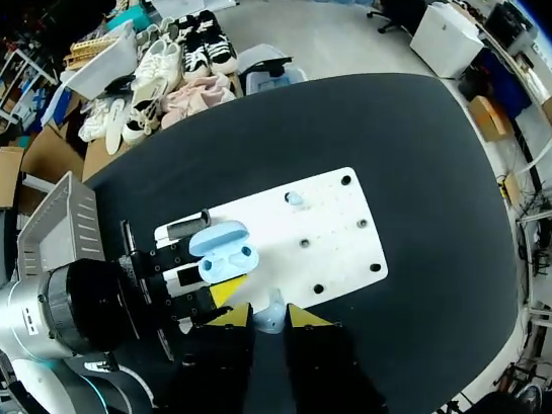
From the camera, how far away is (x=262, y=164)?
29.8cm

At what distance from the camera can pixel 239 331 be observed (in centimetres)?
7.4

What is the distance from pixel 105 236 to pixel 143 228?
96 millimetres

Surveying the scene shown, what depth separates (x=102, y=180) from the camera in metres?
0.315

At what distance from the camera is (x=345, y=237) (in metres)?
0.262

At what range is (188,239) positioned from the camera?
0.165m

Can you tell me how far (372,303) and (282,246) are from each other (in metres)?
0.149

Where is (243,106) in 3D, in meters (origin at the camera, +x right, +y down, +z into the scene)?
(-0.052, -0.168, 0.325)

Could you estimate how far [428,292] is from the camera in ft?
0.809

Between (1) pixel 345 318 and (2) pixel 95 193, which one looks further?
(2) pixel 95 193

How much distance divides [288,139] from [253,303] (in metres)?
0.234

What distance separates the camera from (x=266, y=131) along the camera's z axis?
1.020ft

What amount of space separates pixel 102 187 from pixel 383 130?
514 millimetres

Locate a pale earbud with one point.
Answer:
[272, 321]

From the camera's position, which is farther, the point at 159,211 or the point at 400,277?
the point at 159,211

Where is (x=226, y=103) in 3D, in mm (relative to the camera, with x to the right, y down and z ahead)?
(-83, -179, 329)

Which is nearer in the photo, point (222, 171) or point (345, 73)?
point (222, 171)

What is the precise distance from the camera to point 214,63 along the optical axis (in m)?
0.601
